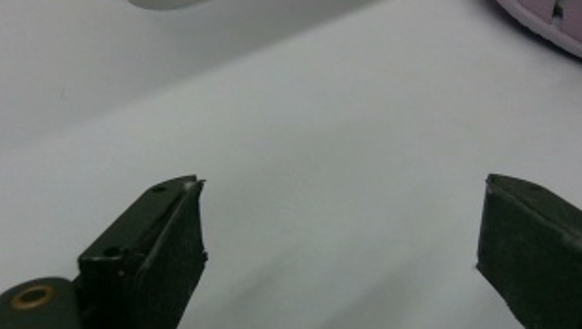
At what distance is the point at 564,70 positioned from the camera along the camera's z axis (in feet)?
0.613

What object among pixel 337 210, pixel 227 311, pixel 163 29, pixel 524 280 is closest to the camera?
pixel 524 280

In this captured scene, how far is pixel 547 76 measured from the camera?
0.184m

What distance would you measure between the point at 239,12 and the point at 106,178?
0.358ft

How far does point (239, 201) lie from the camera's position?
0.460 feet

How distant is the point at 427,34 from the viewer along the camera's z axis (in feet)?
0.655

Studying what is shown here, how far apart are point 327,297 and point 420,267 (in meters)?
0.031

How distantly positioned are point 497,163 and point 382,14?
0.328 ft

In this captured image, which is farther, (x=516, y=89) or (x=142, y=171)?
(x=516, y=89)

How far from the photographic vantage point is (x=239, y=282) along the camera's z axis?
0.123 meters

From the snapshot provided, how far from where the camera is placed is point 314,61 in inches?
7.29

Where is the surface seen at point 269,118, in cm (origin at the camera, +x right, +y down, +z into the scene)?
(-0.8, -1.8, 16.4)

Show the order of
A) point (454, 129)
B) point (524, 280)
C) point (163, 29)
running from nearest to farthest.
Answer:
1. point (524, 280)
2. point (454, 129)
3. point (163, 29)

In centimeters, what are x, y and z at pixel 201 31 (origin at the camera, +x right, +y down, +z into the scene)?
(-4.2, -6.3, 19.6)

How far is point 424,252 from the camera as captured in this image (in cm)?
13.0

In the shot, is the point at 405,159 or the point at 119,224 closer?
the point at 119,224

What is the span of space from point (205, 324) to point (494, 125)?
133 mm

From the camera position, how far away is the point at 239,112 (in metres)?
0.165

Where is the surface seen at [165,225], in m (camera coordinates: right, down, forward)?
(-0.023, 0.011, 0.075)

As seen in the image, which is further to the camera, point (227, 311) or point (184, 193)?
point (227, 311)

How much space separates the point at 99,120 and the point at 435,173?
0.427 feet

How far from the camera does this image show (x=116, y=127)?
0.159 metres

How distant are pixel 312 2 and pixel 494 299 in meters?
0.163
